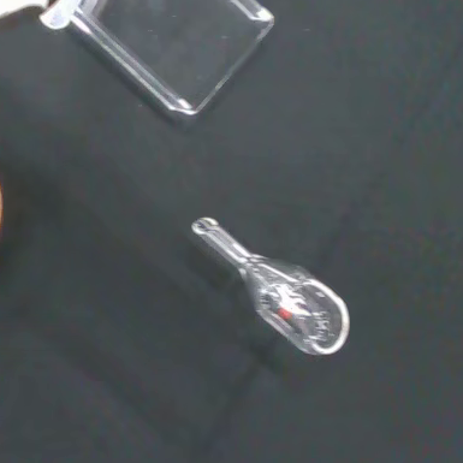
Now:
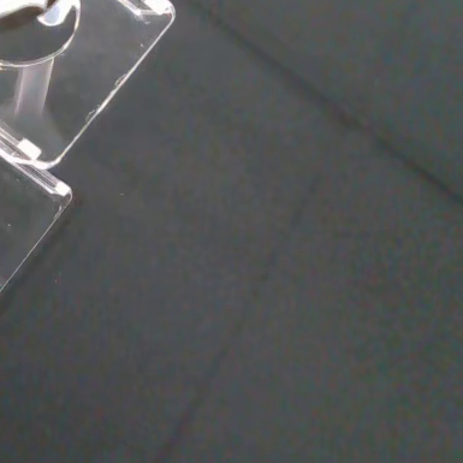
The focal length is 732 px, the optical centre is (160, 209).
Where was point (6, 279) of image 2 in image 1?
[220, 81]
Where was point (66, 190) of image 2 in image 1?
[268, 17]
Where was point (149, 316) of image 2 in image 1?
[330, 128]
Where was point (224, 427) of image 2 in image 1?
[387, 224]
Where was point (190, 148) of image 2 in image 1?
out of view
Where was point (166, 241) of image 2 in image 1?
[344, 70]
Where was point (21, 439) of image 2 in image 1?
[232, 205]
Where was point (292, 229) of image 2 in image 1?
[446, 76]
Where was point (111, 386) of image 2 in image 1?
[299, 177]
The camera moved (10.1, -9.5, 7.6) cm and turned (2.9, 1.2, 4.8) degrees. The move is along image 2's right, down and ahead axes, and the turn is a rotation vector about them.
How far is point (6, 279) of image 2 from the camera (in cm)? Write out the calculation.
In image 1: (220, 81)
Lens distortion: small
Without the rotation = (220, 81) rotated by (-2.9, -1.2, -4.8) degrees = (195, 115)
Parallax in x = 195 − 6 = 189 px
Pixels from centre = 195 − 160 = 35 px
Depth = (focal length × move right − pixels from centre × move ahead) / parallax = (732 × 10.1 − 35 × 7.6) / 189 = (7393.2 − 266) / 189 = 7127.2 / 189 = 37.7 cm
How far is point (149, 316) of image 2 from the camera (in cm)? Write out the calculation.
In image 1: (330, 128)
Lens distortion: small
Without the rotation = (330, 128) rotated by (-2.9, -1.2, -4.8) degrees = (307, 152)
Parallax in y = 152 − 316 = -164 px
Pixels from centre = 152 − 209 = -57 px
Depth = (focal length × move down − pixels from centre × move ahead) / parallax = (732 × (-9.5) − (-57) × 7.6) / (-164) = (-6954 − (-433.2)) / (-164) = -6520.8 / (-164) = 39.8 cm
